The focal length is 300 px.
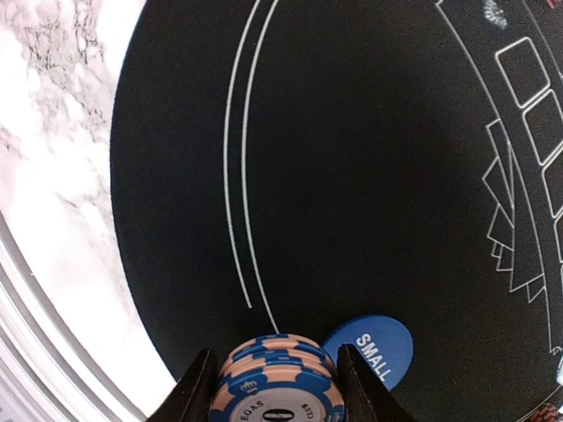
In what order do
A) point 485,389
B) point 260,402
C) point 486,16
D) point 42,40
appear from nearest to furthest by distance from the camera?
1. point 260,402
2. point 42,40
3. point 486,16
4. point 485,389

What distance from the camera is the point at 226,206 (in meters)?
0.110

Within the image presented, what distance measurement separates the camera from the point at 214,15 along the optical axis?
10.2 centimetres

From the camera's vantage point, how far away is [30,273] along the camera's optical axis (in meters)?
0.103

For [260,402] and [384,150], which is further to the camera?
[384,150]

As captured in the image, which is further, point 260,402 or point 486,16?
point 486,16

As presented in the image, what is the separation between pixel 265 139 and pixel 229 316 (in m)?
0.070

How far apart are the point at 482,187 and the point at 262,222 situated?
4.13 inches

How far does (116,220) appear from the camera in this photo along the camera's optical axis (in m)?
0.105

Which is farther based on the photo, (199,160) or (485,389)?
(485,389)

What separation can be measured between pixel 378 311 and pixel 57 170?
0.487ft

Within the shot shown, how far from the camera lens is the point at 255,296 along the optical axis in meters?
0.114

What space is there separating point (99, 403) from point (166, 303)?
0.078m

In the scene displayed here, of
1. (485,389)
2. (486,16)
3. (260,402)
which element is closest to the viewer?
(260,402)

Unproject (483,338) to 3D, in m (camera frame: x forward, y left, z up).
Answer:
(0.134, -0.113, -0.071)

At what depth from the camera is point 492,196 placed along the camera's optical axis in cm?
12.5

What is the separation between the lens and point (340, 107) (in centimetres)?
11.2

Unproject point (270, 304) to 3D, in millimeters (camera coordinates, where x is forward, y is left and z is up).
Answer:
(115, 4, -37)

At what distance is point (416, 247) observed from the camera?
12.1 centimetres

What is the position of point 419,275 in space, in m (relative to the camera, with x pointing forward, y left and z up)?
(0.123, -0.061, -0.028)

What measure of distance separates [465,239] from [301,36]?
0.377 ft

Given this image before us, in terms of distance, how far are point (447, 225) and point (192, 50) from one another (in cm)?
13.0

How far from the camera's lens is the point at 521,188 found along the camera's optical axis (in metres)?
0.128
